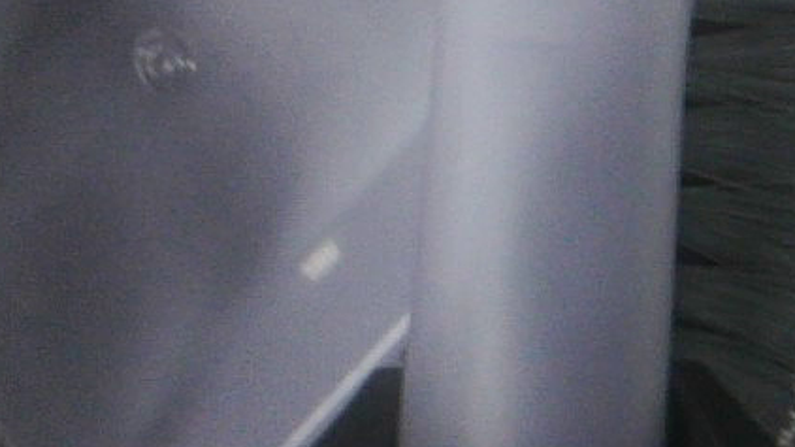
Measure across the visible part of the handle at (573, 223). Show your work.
True size ≈ 2.7 cm
Edge pixels: (424, 214), (676, 230)
Size in pixels = √((676 − 424)² + (230 − 214)²) = 253 px
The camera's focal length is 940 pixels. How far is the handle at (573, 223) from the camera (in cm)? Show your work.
Depth = focal length × true size / size in pixels = 940 × 2.7 / 253 = 10.0 cm
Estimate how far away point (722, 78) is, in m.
0.163
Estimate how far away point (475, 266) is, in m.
0.095
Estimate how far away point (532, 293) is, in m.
0.093
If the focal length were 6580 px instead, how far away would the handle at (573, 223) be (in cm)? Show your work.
Depth = focal length × true size / size in pixels = 6580 × 2.7 / 253 = 70.2 cm
